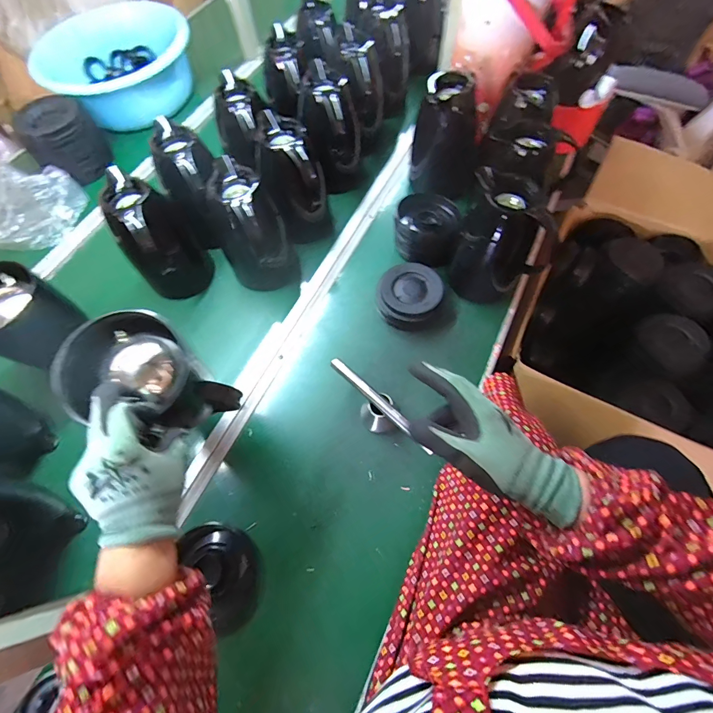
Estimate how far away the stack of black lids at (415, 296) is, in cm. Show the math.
Edge pixels: (376, 296), (445, 296)
Physical size ≈ 12.5 cm
Size in the image = 445 − 376 = 69 px
Focal length ≈ 360 px
Depth = focal length × physical size ÷ size in the image = 360 × 12.5 ÷ 69 = 65.2 cm
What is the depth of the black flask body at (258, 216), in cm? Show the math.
Edge pixels: (218, 158), (276, 290)
Physical size ≈ 25.5 cm
Size in the image = √((276 − 218)² + (290 − 158)²) = 144 px
Depth = focal length × physical size ÷ size in the image = 360 × 25.5 ÷ 144 = 63.8 cm
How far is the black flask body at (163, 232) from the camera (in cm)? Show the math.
Edge pixels: (106, 169), (202, 293)
Physical size ≈ 27.5 cm
Size in the image = √((202 − 106)² + (293 − 169)²) = 157 px
Depth = focal length × physical size ÷ size in the image = 360 × 27.5 ÷ 157 = 63.1 cm
